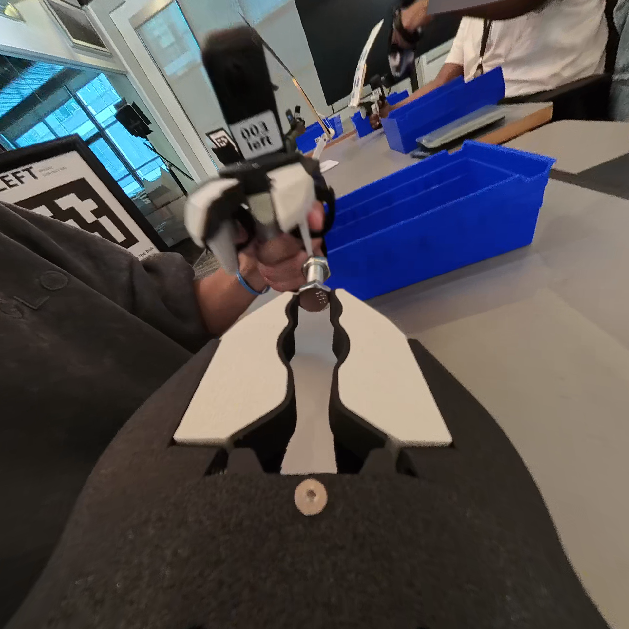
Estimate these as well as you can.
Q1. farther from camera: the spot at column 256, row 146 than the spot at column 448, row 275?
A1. nope

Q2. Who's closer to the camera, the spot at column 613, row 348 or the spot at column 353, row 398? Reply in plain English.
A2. Between the spot at column 613, row 348 and the spot at column 353, row 398, the lens is nearest to the spot at column 353, row 398.

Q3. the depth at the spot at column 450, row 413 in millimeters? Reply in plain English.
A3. The camera is separated from the spot at column 450, row 413 by 69 mm.

